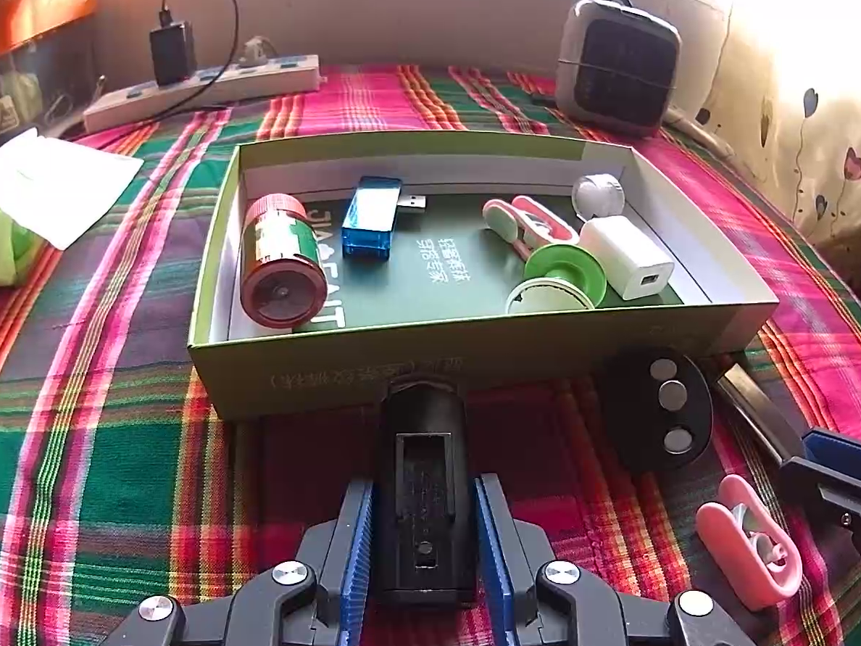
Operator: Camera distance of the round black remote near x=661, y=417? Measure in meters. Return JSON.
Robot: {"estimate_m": 0.136}
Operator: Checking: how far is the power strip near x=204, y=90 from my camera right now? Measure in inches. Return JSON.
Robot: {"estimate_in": 13.1}
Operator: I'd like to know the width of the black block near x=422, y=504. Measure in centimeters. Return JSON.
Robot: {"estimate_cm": 2.4}
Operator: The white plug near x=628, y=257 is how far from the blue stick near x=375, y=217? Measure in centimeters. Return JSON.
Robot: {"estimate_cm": 11.6}
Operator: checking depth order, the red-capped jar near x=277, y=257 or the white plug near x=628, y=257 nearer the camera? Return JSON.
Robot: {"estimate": "red-capped jar"}
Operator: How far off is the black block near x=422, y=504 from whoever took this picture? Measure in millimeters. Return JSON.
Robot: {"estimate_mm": 106}
